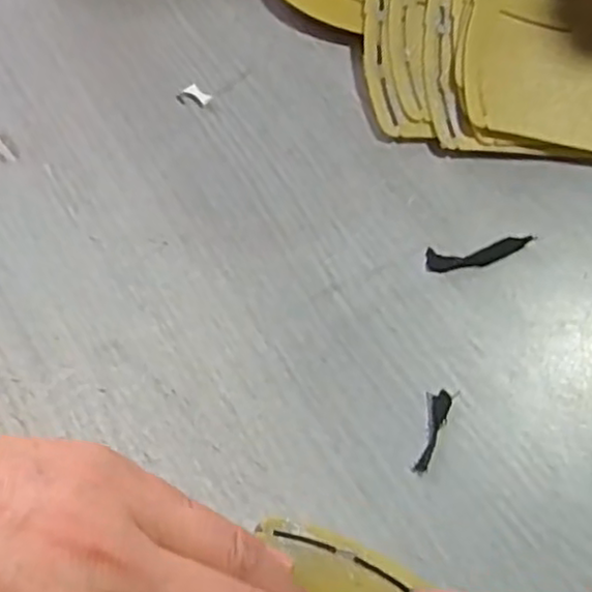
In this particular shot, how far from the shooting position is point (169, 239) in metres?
0.287

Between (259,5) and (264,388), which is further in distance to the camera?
(259,5)

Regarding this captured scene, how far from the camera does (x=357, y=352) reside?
0.892 feet

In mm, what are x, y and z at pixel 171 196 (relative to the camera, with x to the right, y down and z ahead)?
(-51, -40, 295)

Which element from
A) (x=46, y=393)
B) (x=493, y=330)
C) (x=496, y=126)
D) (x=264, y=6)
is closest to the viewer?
(x=46, y=393)

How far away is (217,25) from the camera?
336 mm

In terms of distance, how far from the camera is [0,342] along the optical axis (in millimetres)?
261

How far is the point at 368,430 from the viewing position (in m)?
0.259

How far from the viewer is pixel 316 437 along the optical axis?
25.5 centimetres

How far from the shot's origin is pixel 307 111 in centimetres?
31.8

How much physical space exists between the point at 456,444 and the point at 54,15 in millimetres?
257

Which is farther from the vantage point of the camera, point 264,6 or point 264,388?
point 264,6

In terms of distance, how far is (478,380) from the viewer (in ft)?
0.886

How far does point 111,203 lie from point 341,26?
131mm

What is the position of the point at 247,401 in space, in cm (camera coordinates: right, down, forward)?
(-1.8, 3.8, 25.9)

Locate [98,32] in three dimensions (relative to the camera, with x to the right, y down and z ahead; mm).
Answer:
(-89, -118, 330)

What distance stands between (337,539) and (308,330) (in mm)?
78

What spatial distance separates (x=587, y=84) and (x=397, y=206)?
0.324ft

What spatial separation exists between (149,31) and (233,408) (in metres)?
0.182

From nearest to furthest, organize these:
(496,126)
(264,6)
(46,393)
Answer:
(46,393) → (496,126) → (264,6)

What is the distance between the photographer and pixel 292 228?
29.3cm

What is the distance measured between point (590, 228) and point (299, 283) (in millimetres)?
121

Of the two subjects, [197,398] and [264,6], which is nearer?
[197,398]
